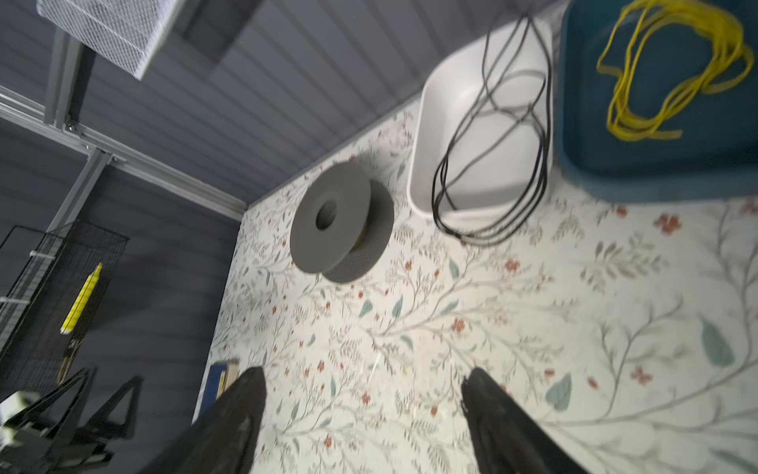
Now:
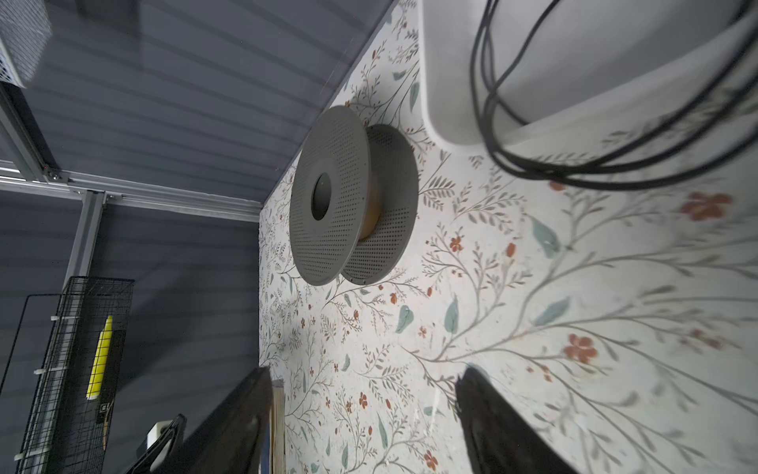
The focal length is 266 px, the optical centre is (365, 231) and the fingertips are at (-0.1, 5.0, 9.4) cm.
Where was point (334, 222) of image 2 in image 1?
[334, 234]
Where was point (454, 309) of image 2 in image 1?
[400, 303]
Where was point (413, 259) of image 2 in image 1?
[379, 270]
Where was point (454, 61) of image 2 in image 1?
[428, 166]
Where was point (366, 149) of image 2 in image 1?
[368, 196]
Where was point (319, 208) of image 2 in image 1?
[321, 222]
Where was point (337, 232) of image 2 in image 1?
[335, 242]
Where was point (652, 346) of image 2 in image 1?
[485, 323]
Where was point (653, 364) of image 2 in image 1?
[484, 331]
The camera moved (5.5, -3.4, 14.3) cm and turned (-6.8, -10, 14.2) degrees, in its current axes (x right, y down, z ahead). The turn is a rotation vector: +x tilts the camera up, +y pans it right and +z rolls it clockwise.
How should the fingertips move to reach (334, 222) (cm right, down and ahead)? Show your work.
Same point in image 1: (334, 234)
Lens distortion: small
Without the rotation = (334, 234) rotated by (6.8, 10, -14.2) degrees = (378, 204)
Disparity in x = 378 - 334 = 44 px
Pixels from centre = 378 - 365 = 13 px
Depth = (focal length · move right - pixels from centre · move ahead) / disparity = (266 · 5.5 - 13 · 14.3) / 44 = (1463 - 185.9) / 44 = 1277.1 / 44 = 29.0 cm
Right of the camera = (x - centre x) · depth / focal length = (334 - 365) · 29.0 / 266 = -3.4 cm
Down from the camera = (y - centre y) · depth / focal length = (222 - 231) · 29.0 / 266 = -1.0 cm
From the fingertips = (right, down, depth) - fingertips = (-3.4, -1.0, 29.0) - (-0.1, 5.0, 9.4) = (-3.3, -6.0, 19.6) cm
Between the fingers? no
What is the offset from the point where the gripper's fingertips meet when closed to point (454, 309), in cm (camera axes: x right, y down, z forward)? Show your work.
Same point in image 1: (400, 303)
Lens distortion: small
Without the rotation = (400, 303) rotated by (6.8, 10, -14.2) degrees = (460, 256)
Disparity in y = 256 - 309 = -53 px
Pixels from centre = 256 - 231 = 25 px
Depth = (focal length · move down - pixels from centre · move ahead) / disparity = (266 · (-3.4) - 25 · 14.3) / (-53) = (-904.4 - 357.5) / (-53) = -1261.9 / (-53) = 23.8 cm
Right of the camera ≈ 8.0 cm
Down from the camera ≈ 6.6 cm
From the fingertips = (right, down, depth) - fingertips = (8.0, 6.6, 23.8) - (-0.1, 5.0, 9.4) = (8.1, 1.6, 14.4) cm
Between the fingers? no
